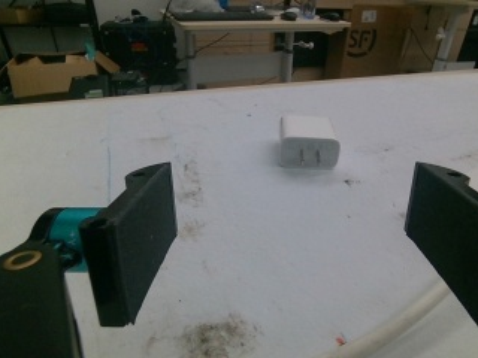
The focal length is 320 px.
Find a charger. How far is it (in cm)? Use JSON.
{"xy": [309, 145], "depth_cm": 24.9}
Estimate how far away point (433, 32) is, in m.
2.707
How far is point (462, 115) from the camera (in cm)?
38.5
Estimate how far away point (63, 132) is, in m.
0.307
